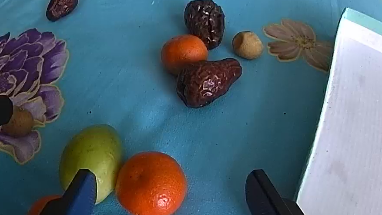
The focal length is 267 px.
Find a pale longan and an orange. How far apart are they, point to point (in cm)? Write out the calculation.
Pale longan: pixel (247, 44), depth ≈ 20.9 cm
Orange: pixel (151, 185), depth ≈ 13.2 cm
Gap across the image ≈ 11.7 cm
Depth gap = 20.9 − 13.2 = 7.7 cm
Distance = √(gap across the image² + depth gap²) = √(11.7² + 7.7²) = 14.0 cm
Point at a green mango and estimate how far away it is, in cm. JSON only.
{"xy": [91, 153], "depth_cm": 14.3}
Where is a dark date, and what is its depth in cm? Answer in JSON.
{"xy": [205, 21], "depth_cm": 22.4}
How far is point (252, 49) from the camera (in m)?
0.210
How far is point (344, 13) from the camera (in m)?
0.201
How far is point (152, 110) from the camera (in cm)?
19.3
